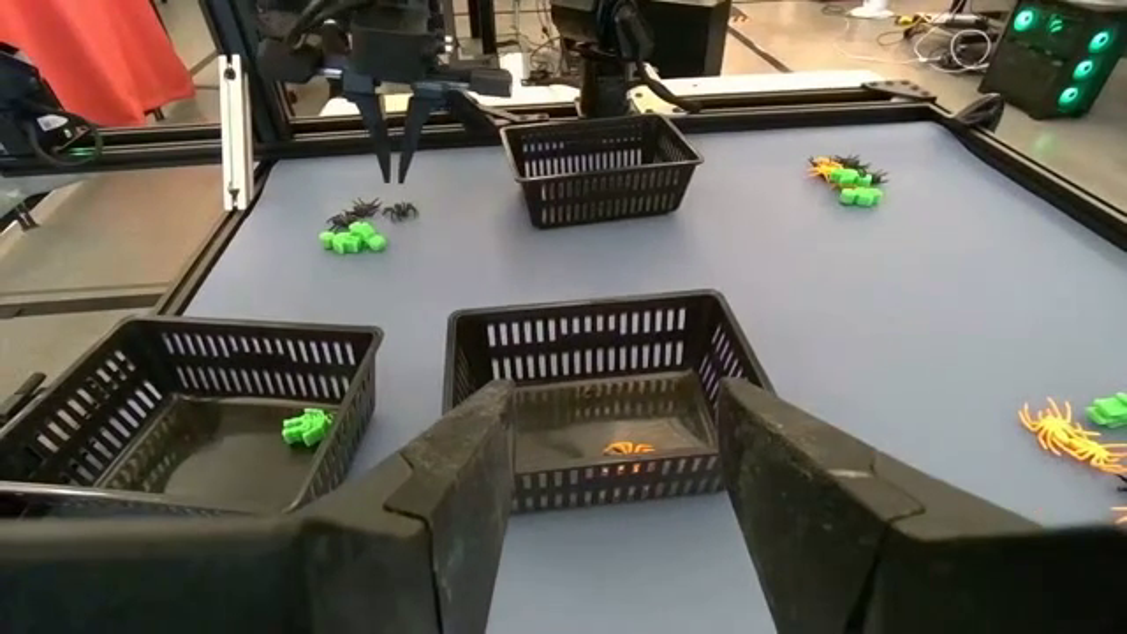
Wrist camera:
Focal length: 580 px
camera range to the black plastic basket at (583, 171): 55 cm.
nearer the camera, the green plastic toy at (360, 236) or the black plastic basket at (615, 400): The black plastic basket.
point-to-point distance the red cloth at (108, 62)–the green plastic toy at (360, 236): 280 cm.
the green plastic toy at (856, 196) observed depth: 50 cm.
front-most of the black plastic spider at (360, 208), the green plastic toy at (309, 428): The green plastic toy.
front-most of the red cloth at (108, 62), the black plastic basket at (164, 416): The black plastic basket.
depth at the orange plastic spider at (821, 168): 55 cm.
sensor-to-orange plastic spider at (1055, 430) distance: 31 cm.
